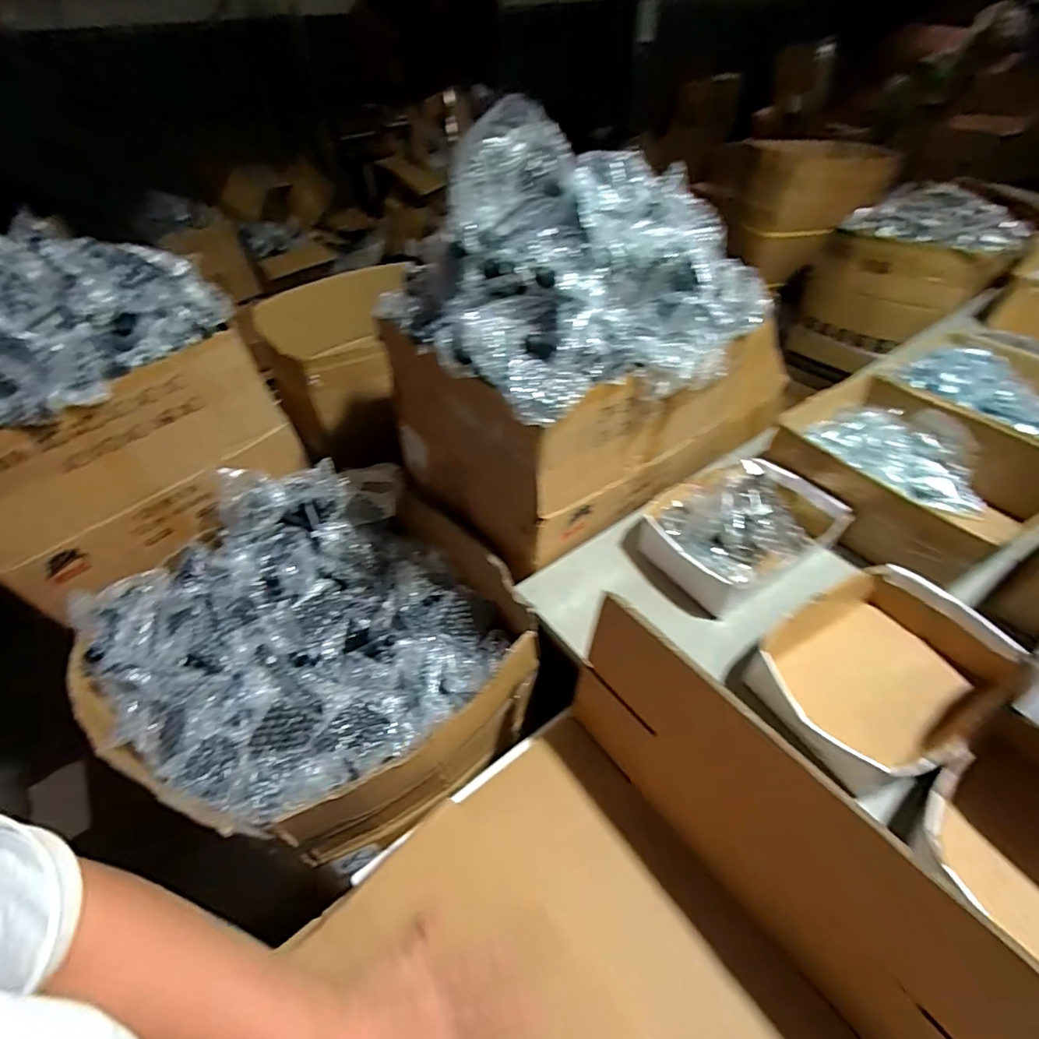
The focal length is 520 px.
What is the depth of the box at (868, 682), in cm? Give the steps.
Edges: (816, 759), (968, 606)
Real size: about 24.4 cm
Size in pixels = sqrt((968 - 816)^2 + (759 - 606)^2) = 216 px
Depth = focal length * real size / size in pixels = 520 * 24.4 / 216 = 58.7 cm
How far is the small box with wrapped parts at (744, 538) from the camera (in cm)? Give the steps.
Edges: (665, 578), (811, 483)
Real size: about 25.2 cm
Size in pixels = sqrt((811 - 665)^2 + (578 - 483)^2) = 174 px
Depth = focal length * real size / size in pixels = 520 * 25.2 / 174 = 75.3 cm
